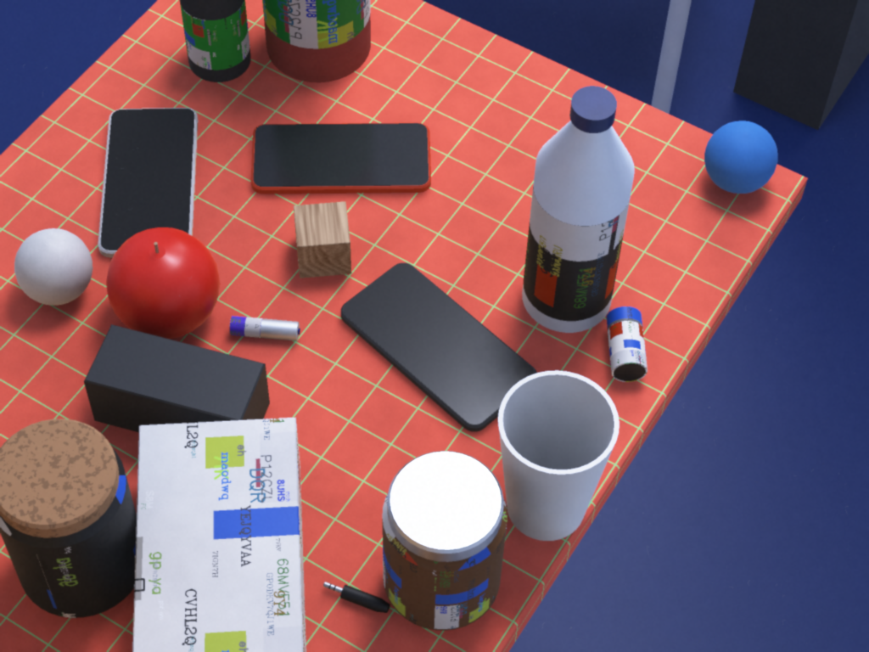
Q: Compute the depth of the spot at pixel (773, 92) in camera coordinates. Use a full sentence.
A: The estimated depth of the spot at pixel (773, 92) from the camera is 8.4 ft.
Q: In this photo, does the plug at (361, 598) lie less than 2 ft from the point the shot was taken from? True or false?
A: false
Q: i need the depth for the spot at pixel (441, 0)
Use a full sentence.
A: Measured from the camera, the spot at pixel (441, 0) is 8.9 ft away.
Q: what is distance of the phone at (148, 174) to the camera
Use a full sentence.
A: Judging by eye, the phone at (148, 174) is 4.4 ft from the camera.
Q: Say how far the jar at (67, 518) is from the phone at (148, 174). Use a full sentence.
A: The real-world distance between the jar at (67, 518) and the phone at (148, 174) is approximately 1.3 ft.
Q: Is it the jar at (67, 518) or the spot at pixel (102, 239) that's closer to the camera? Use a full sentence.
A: Out of the jar at (67, 518) and the spot at pixel (102, 239), closest to the camera is the jar at (67, 518).
